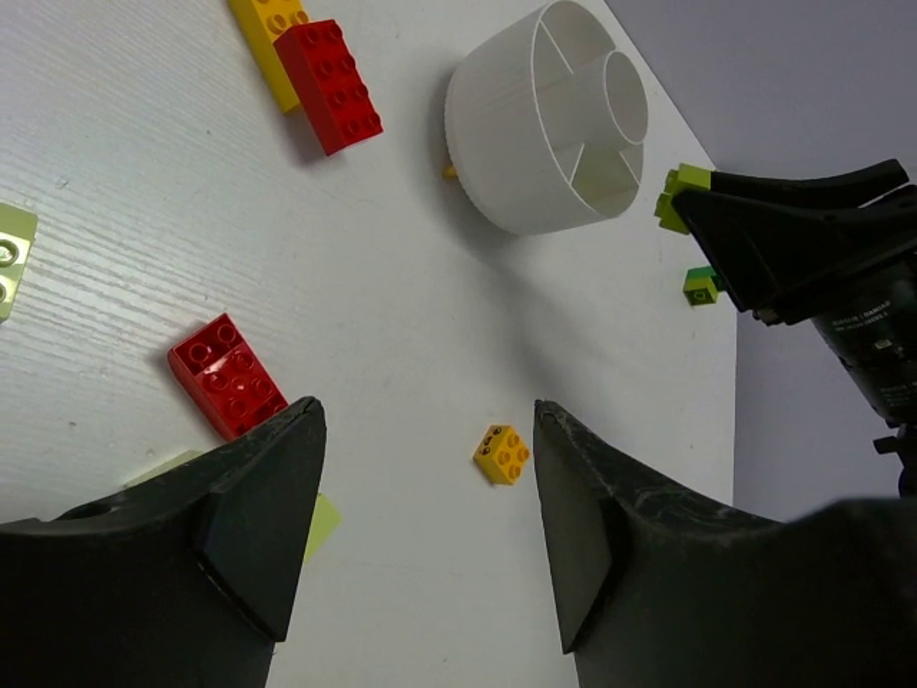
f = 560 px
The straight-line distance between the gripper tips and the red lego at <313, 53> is 23.0 cm.
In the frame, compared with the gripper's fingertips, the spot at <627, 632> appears lower.
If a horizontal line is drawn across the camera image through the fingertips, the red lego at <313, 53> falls above it.
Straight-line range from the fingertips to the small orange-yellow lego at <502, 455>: 26.5 cm.
